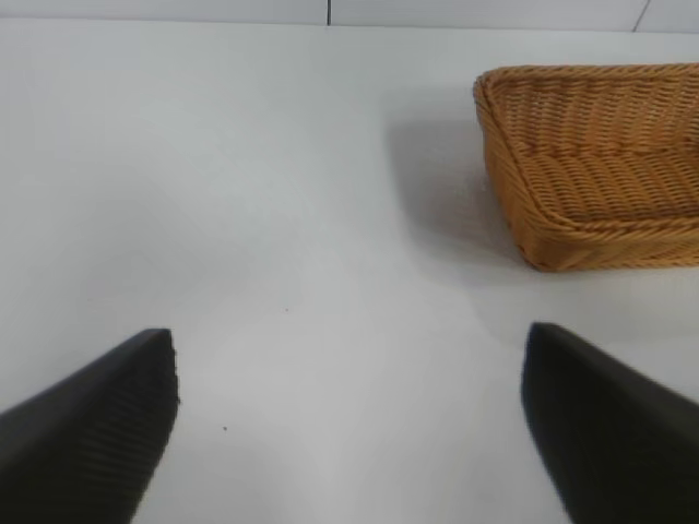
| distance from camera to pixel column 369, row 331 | 16.6 in. |
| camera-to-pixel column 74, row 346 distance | 15.6 in. |
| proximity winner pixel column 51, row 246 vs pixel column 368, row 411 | Pixel column 368, row 411. |
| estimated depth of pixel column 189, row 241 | 18.2 in. |
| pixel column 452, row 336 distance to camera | 16.7 in. |
